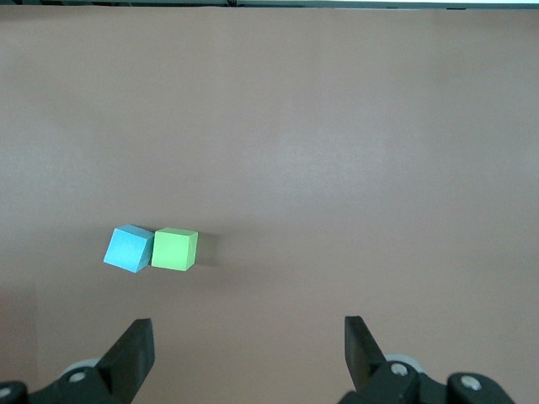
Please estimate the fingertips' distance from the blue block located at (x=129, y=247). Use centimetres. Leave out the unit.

44.4

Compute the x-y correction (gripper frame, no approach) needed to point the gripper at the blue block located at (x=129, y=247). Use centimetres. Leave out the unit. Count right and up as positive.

-22.4, -5.9

